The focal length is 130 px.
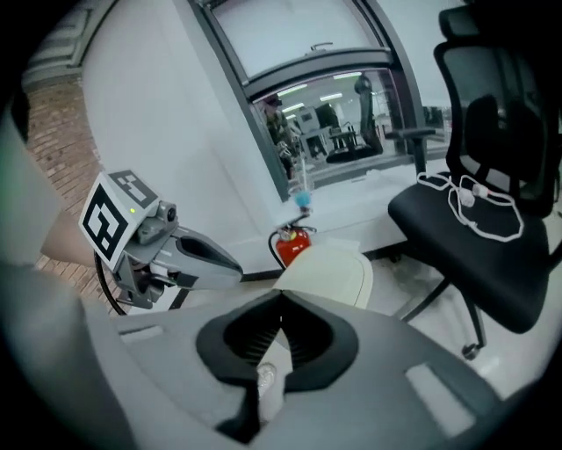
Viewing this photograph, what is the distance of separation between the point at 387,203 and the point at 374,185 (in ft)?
0.46

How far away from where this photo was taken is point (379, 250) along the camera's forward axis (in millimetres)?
625

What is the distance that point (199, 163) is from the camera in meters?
0.48

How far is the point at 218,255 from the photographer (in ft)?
0.55

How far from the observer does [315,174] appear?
2.721ft

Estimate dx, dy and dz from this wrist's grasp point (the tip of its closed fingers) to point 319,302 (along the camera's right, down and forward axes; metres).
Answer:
(0.032, 0.000, -0.026)

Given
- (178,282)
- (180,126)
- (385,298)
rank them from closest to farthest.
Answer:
(178,282), (180,126), (385,298)

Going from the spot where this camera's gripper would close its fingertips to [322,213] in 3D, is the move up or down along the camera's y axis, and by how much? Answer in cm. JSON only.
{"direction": "up", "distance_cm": 10.2}

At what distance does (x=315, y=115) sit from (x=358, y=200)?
55.3cm

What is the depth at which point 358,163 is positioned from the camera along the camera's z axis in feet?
2.44

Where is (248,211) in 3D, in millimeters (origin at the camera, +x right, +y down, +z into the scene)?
(-148, -58, 580)

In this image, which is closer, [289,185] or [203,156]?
[203,156]

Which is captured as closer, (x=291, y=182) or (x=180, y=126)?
(x=180, y=126)

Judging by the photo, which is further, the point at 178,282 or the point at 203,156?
the point at 203,156

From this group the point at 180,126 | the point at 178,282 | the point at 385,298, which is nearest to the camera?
the point at 178,282

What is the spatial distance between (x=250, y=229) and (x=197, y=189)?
12.76 inches

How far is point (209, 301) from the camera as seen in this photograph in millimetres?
868

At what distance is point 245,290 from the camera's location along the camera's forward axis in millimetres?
839

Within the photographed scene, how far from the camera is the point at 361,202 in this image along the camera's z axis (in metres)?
0.52

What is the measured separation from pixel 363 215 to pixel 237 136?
611mm

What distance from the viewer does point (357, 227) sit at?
56.3 centimetres

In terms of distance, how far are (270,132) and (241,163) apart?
0.39m

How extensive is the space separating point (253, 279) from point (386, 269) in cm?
83.3

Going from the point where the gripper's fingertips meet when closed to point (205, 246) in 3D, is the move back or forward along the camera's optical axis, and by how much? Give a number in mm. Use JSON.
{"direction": "forward", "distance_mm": 63}

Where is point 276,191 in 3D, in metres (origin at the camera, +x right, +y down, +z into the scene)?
(-0.034, -0.194, 0.757)

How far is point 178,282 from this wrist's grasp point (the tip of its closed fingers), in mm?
107

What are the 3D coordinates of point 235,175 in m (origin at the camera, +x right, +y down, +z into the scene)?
(-0.184, -0.195, 0.494)
